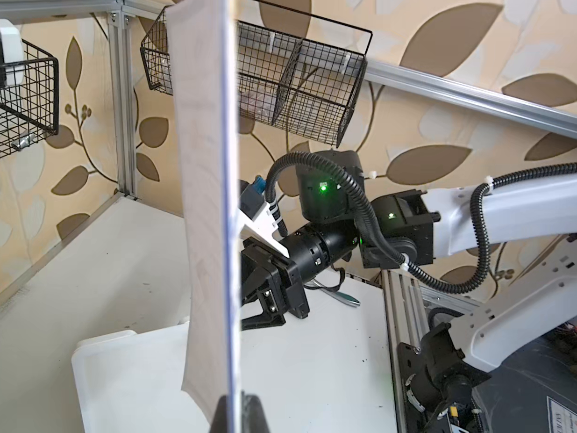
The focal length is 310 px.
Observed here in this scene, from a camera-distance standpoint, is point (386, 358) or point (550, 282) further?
point (386, 358)

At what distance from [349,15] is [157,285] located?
592 mm

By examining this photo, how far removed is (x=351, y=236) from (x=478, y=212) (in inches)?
5.05

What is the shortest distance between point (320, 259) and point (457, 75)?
458 millimetres

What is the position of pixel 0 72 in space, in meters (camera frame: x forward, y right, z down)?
(0.253, -0.264, -0.124)

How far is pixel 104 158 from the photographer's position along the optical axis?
0.714 metres

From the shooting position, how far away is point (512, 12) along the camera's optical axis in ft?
1.884

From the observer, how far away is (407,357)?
0.645 meters

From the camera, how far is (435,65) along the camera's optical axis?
61.9 cm

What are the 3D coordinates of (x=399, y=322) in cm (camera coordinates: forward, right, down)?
(71.9, 23.5, 21.9)

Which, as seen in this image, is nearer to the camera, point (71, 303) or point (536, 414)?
point (71, 303)

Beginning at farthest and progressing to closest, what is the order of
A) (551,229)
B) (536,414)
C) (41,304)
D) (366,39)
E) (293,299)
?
(536,414)
(366,39)
(41,304)
(551,229)
(293,299)

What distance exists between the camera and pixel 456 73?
2.042 ft

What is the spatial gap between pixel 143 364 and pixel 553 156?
78.2 centimetres

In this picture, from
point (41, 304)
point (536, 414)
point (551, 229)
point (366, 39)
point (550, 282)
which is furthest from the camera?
point (536, 414)

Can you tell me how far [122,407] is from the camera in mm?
313

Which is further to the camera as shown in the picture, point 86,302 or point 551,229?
point 86,302

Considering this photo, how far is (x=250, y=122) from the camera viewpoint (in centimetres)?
72.0

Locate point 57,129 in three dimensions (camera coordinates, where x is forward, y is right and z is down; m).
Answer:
(0.339, -0.277, -0.097)

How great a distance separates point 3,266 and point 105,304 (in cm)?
19.3

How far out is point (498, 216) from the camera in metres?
0.371

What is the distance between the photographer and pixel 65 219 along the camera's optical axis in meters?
0.620

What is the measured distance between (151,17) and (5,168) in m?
0.390
